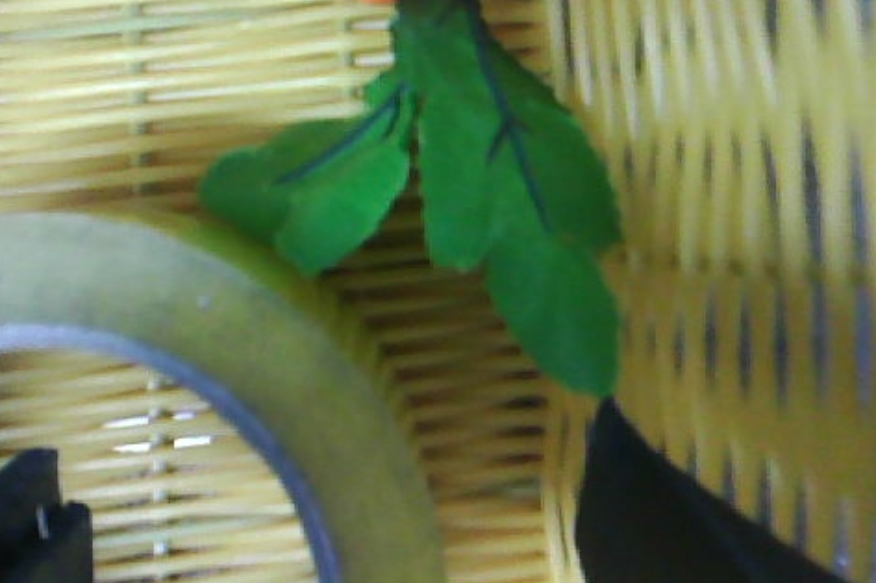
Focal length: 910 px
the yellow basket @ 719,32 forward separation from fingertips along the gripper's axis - 0.032 m.
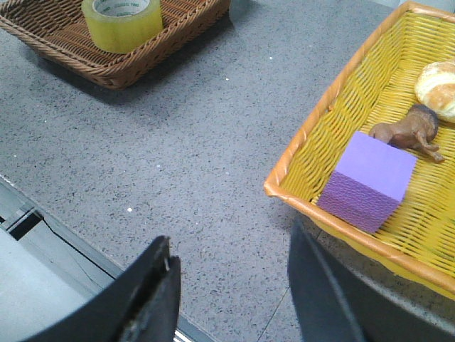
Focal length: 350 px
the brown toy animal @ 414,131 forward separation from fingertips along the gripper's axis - 0.283 m.
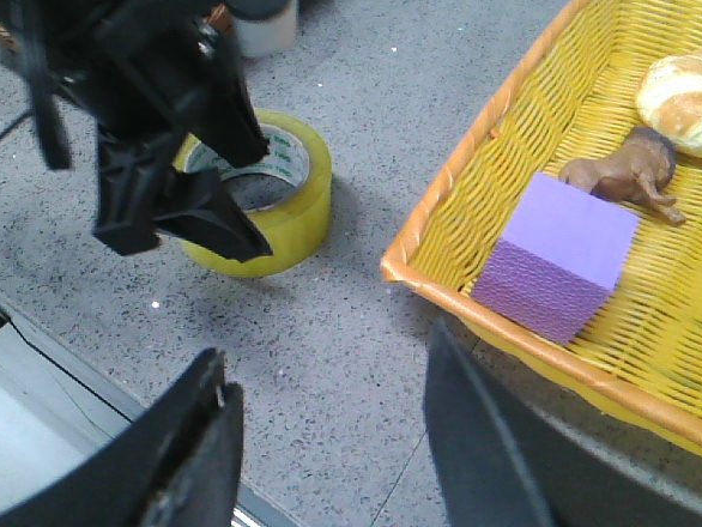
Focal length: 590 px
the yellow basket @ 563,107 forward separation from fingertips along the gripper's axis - 0.355 m.
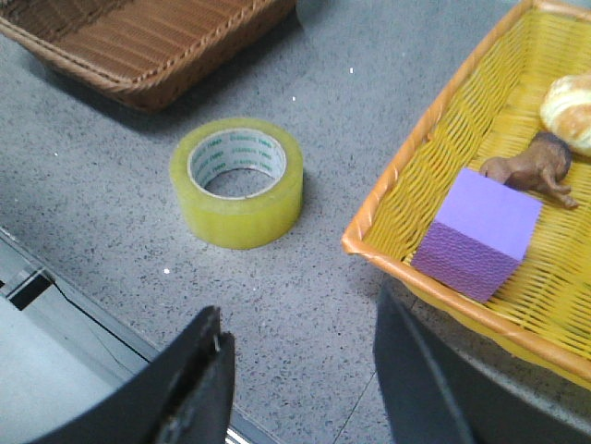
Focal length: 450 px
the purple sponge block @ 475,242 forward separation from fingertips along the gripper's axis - 0.176 m.
